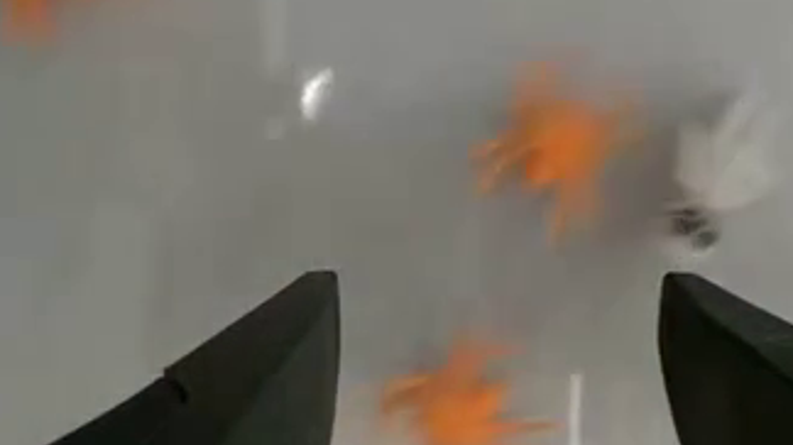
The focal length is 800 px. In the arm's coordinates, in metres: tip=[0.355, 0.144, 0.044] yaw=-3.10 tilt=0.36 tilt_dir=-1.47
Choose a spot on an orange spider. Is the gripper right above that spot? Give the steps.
Orange spider: pixel (451, 399)
Spot straight below the gripper: (501, 279)
Offset right in the image ≈ -0.010 m
Offset up in the image ≈ -0.024 m
Image right, in the arm's axes = (cos(yaw), sin(yaw)) = (cos(-3.10), sin(-3.10)) = (-0.999, -0.042)
Image up, in the arm's axes = (-sin(yaw), cos(yaw)) = (0.042, -0.999)
Move = offset right × image right + offset up × image up = -0.010 × (-0.999, -0.042) + (-0.024) × (0.042, -0.999) = (0.009, 0.024) m
Goal = tip + move = (0.355, 0.144) + (0.009, 0.024) = (0.364, 0.168) m
Length of the move = √(0.009² + 0.024²) = 0.026 m
Lined up (within 0.02 m)? 0.026 ≥ 0.02, so no
